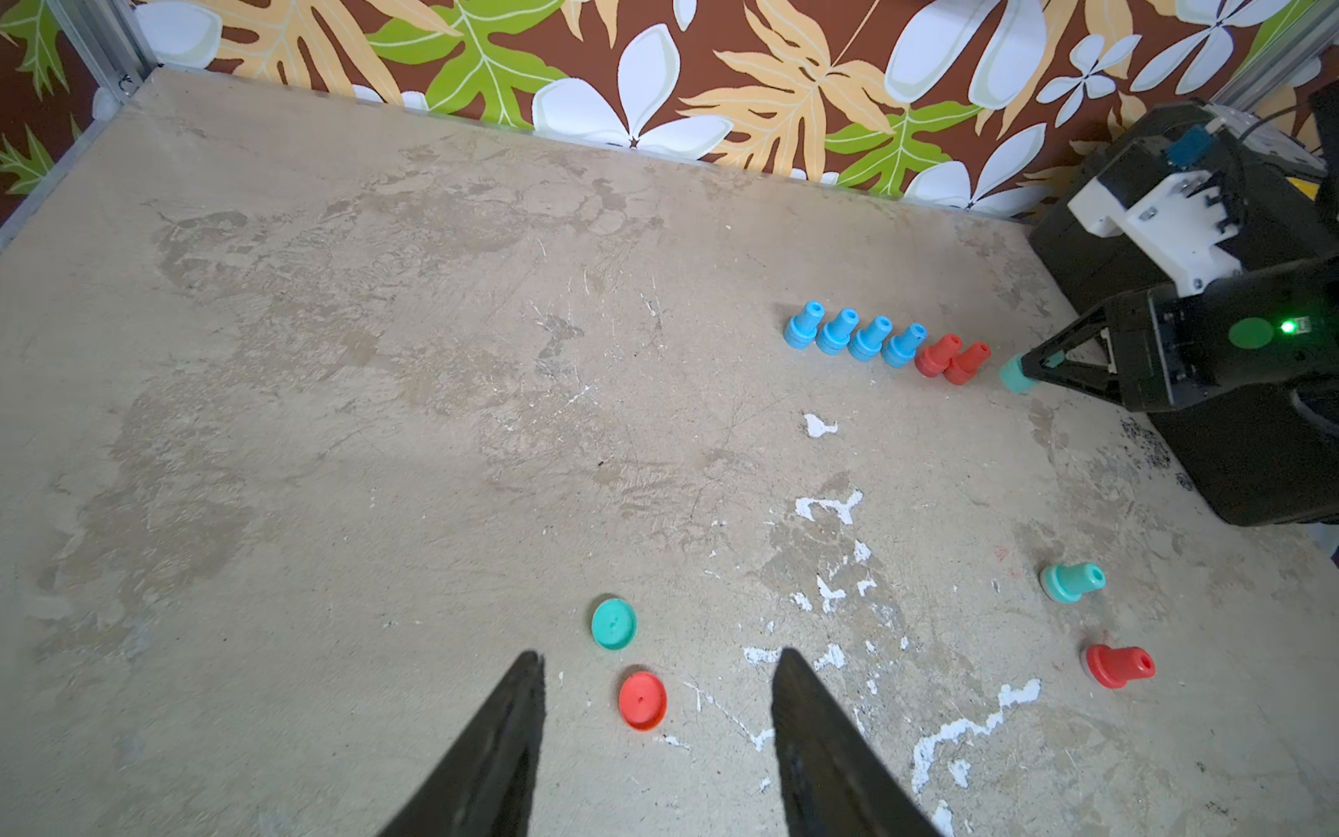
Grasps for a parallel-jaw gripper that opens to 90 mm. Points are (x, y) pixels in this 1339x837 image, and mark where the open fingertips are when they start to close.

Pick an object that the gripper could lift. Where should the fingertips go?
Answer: [[798, 361], [799, 308]]

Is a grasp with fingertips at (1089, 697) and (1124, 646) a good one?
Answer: Yes

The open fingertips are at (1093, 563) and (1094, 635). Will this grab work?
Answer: No

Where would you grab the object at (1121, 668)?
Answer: [[1086, 629], [1122, 706]]

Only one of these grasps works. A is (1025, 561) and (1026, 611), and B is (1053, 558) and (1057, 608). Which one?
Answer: B

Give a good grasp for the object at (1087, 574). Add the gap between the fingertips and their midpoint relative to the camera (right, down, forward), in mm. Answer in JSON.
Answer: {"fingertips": [[1040, 552], [1077, 618]], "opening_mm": 47, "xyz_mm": [302, 124, 358]}

